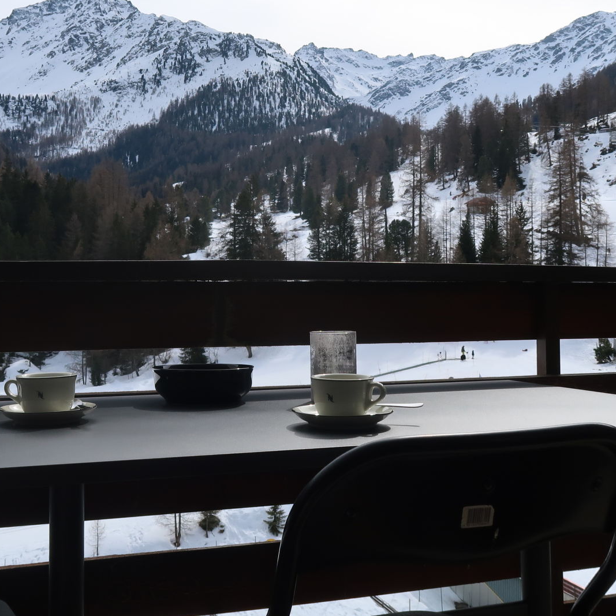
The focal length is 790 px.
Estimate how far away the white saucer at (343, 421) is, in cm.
101.1
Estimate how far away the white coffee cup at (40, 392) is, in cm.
108.0
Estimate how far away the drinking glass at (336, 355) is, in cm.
136.0
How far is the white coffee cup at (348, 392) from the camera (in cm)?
105.2
